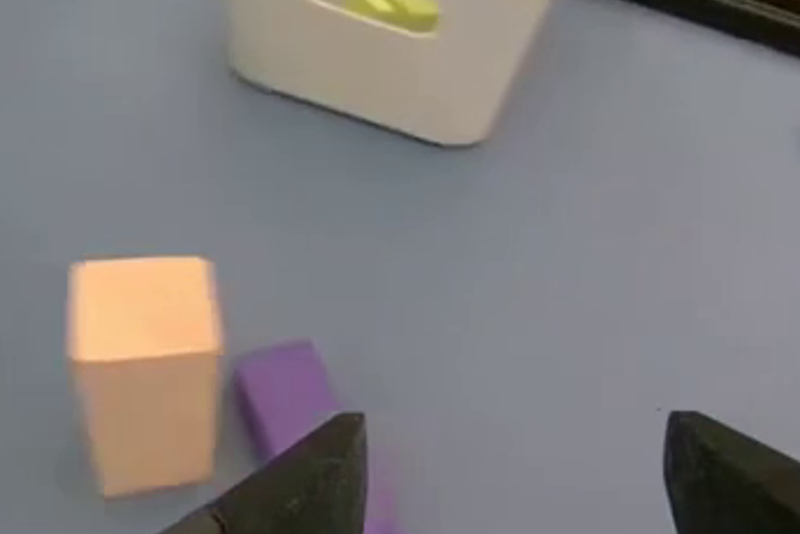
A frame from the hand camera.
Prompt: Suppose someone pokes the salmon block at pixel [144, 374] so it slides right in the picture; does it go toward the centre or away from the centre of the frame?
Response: toward the centre

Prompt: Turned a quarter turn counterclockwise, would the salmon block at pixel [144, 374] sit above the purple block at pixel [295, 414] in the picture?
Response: no

